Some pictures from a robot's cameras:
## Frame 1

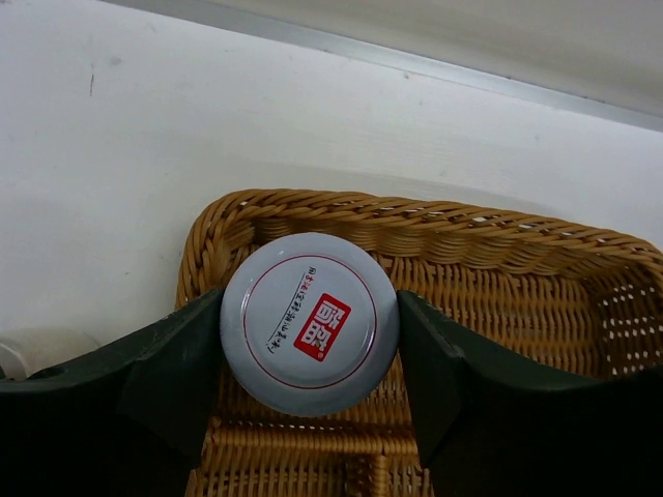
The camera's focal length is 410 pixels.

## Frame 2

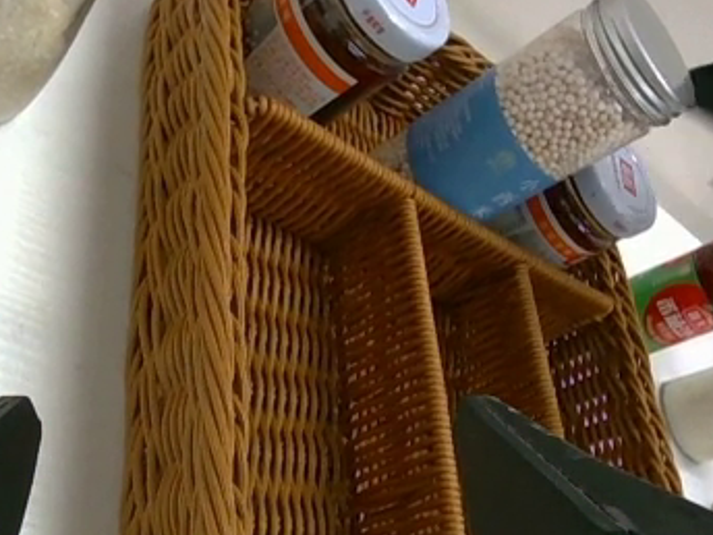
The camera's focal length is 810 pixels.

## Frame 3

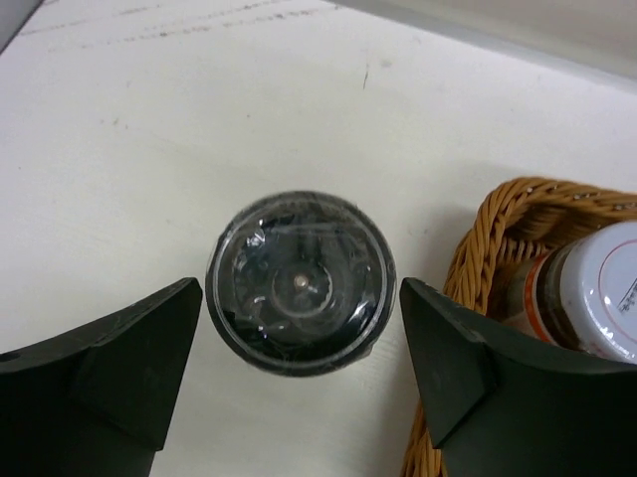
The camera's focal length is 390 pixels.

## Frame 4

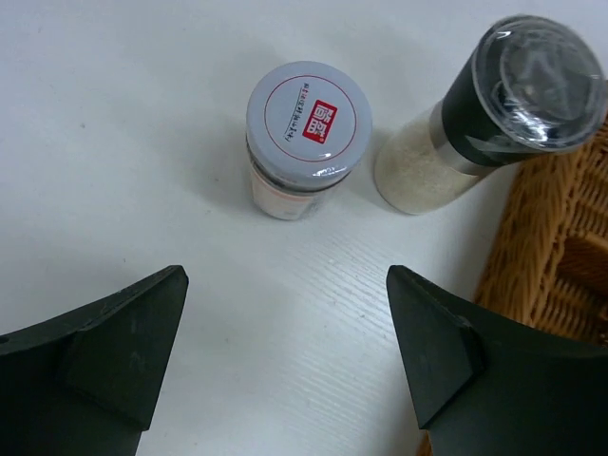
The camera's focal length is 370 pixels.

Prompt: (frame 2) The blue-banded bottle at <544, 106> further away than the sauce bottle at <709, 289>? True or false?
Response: false

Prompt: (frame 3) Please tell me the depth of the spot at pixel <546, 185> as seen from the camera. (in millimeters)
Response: About 213 mm.

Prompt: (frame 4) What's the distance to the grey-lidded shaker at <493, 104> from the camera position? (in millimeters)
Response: Depth: 150 mm.

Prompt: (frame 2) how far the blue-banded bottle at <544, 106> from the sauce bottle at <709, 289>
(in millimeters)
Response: That's roughly 236 mm.

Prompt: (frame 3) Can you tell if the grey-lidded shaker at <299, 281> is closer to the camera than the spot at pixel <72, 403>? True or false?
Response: false

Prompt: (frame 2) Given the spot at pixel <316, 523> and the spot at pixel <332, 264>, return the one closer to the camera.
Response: Should be the spot at pixel <316, 523>.

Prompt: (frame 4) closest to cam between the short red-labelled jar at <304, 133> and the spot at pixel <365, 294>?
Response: Should be the short red-labelled jar at <304, 133>.

